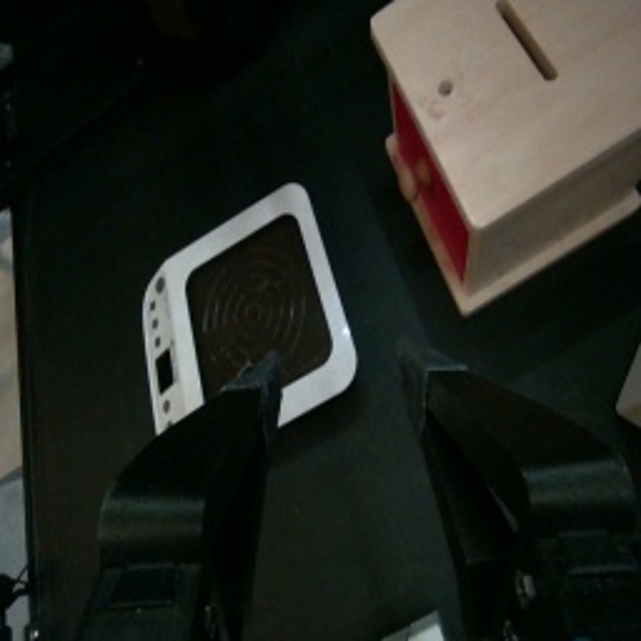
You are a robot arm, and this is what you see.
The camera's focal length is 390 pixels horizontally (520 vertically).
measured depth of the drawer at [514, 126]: 22.8 cm.
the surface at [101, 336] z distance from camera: 39.4 cm.
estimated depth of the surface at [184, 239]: 39.9 cm.
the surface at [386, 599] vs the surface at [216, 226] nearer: The surface at [386, 599].
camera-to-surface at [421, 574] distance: 26.7 cm.
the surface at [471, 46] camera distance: 25.1 cm.
